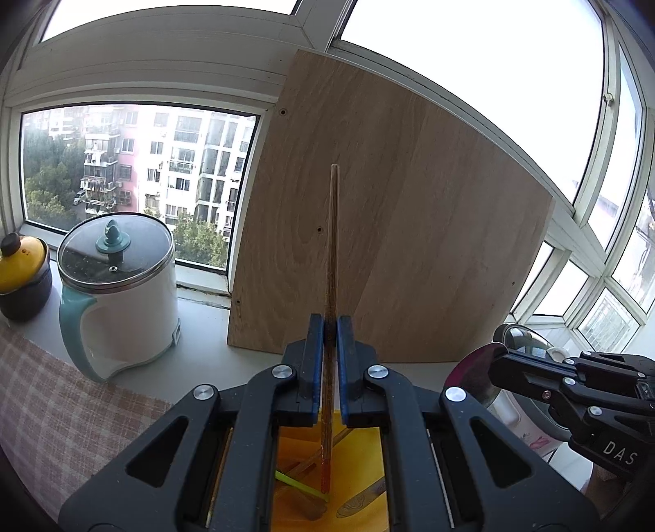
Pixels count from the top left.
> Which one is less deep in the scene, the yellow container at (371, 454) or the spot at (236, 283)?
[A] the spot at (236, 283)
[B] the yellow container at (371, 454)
B
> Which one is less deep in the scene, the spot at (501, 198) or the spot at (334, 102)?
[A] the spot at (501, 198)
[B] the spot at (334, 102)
B
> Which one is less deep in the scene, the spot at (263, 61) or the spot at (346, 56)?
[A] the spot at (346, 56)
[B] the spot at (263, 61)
B
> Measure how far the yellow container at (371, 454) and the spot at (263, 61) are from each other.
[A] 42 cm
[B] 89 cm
A
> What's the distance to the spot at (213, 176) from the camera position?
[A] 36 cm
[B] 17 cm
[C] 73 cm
A
